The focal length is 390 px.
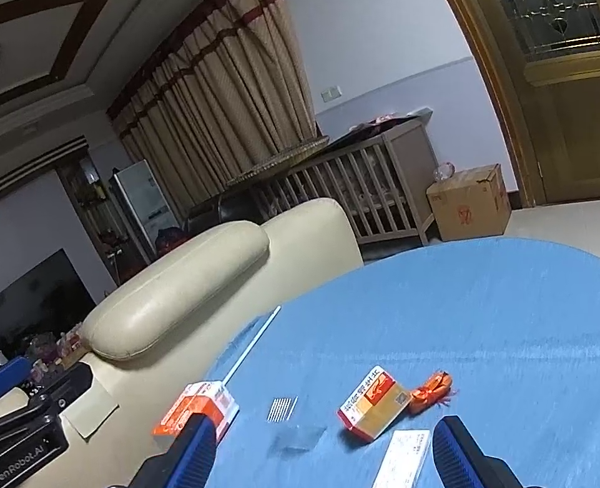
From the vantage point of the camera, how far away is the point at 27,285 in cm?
345.2

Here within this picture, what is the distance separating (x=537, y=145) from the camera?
2.282 metres

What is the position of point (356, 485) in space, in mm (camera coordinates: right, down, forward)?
(65, 278, 381)

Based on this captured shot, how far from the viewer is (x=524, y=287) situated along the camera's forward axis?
0.596 metres

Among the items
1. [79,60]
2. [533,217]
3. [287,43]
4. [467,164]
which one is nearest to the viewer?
[533,217]

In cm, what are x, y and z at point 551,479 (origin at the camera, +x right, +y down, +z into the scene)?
(25.0, 22.0, 26.4)

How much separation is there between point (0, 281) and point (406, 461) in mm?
4549

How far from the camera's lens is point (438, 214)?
7.991 ft

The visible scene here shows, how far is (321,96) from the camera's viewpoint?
307.2 centimetres

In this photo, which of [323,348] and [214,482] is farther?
[323,348]

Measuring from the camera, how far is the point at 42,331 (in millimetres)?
3405

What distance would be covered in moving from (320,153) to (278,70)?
3.702ft

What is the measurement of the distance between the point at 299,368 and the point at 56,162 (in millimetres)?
4660

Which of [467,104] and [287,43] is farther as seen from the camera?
[287,43]

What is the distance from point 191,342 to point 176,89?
12.087 ft

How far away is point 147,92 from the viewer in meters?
4.054

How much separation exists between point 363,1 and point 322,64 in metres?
0.645

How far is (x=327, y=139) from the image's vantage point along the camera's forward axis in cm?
273.0

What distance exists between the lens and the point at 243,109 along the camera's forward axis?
11.429 feet

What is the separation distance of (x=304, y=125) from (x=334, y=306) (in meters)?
2.658

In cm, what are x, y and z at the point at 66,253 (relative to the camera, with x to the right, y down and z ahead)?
(-276.4, -1.0, 396.5)

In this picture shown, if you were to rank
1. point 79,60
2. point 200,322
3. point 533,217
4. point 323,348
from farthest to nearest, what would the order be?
point 79,60, point 533,217, point 200,322, point 323,348

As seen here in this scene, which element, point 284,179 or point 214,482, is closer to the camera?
point 214,482
